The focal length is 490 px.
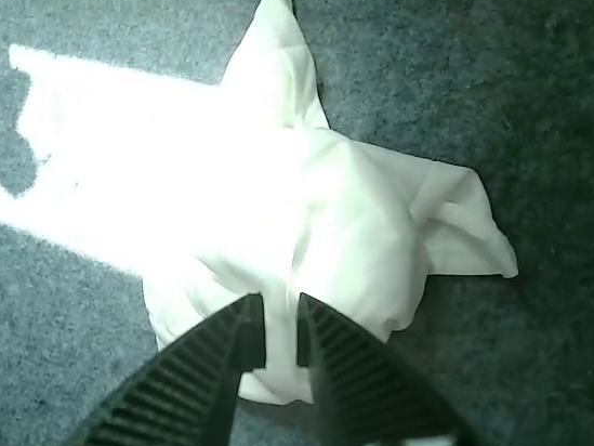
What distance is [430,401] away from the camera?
8.8cm

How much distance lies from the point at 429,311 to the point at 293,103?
0.457ft

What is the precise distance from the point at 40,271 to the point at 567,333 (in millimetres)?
323

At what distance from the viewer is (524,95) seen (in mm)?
267

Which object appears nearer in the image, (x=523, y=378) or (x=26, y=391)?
(x=523, y=378)

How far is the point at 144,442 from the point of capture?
0.259 feet

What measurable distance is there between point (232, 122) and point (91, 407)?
7.90 inches

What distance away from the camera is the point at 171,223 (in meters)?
0.311

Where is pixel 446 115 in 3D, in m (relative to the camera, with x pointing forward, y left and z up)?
(0.276, -0.084, 0.060)

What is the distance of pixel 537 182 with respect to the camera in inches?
10.26

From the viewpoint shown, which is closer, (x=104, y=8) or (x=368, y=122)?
(x=368, y=122)

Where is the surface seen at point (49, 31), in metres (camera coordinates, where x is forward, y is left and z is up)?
(0.357, 0.181, 0.139)

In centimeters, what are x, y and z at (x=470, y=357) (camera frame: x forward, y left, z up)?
(25.8, -9.1, -7.1)

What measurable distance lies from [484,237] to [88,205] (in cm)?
24.9

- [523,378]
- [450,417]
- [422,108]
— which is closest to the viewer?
[450,417]

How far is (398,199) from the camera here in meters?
0.232

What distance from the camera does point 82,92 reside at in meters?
0.342

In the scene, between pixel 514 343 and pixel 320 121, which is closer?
pixel 514 343

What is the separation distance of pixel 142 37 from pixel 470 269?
26.1 centimetres

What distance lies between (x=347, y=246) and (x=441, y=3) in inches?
6.34

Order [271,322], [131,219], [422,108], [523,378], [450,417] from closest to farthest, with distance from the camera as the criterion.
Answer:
[450,417], [271,322], [523,378], [422,108], [131,219]

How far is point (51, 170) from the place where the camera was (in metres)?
0.340

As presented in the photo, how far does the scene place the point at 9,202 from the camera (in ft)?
1.132
